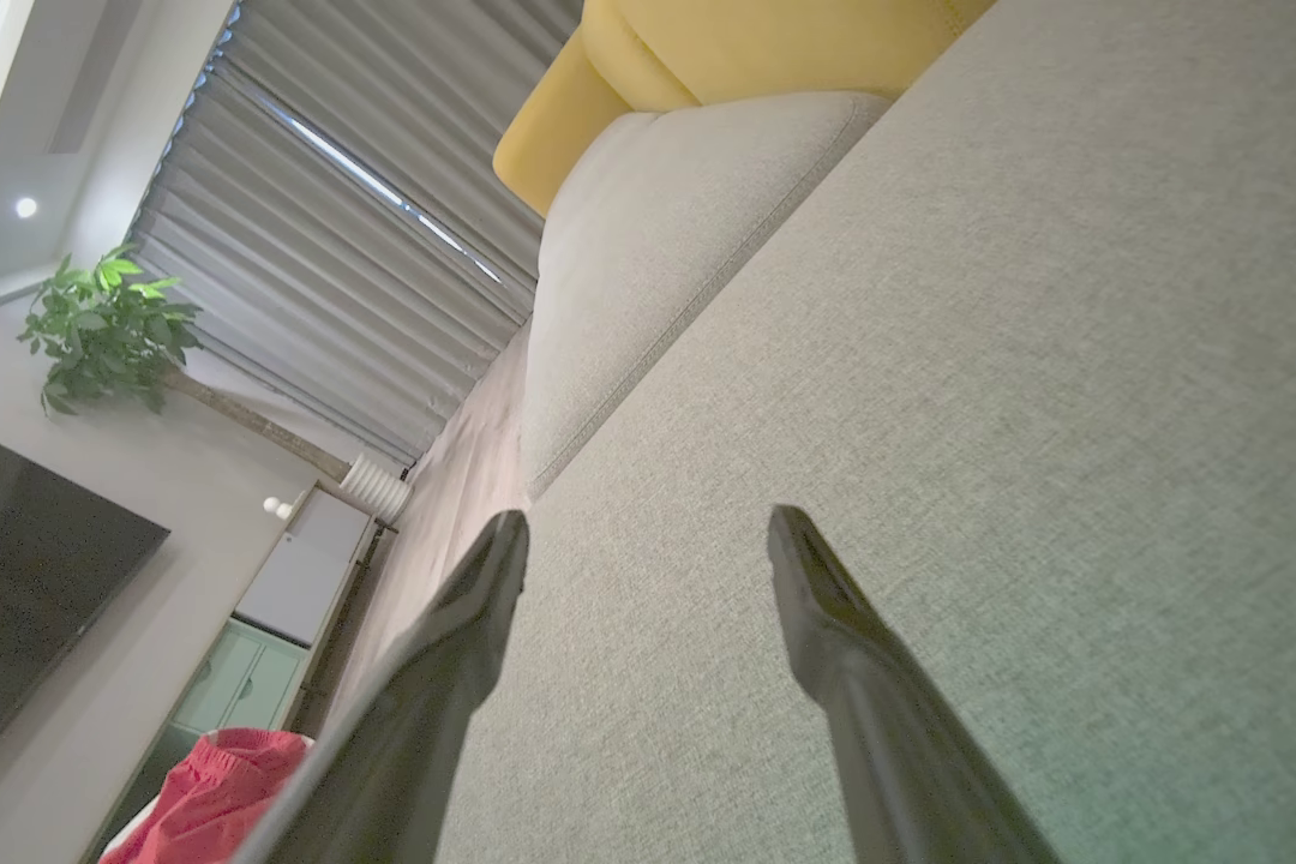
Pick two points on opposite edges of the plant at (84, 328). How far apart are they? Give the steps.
Physical size ≈ 76.2 cm
Edge pixels: (24, 330), (195, 326)
Size in the image = √((195 - 24)² + (330 - 326)²) = 171 px
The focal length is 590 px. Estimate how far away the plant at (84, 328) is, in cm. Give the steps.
Depth = focal length · physical size / size in the image = 590 · 76.2 / 171 = 262.9 cm
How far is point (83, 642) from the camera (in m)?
2.106
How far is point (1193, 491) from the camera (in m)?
0.129
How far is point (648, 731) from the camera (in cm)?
21.4
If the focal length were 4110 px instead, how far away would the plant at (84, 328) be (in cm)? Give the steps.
Depth = focal length · physical size / size in the image = 4110 · 76.2 / 171 = 1831.5 cm
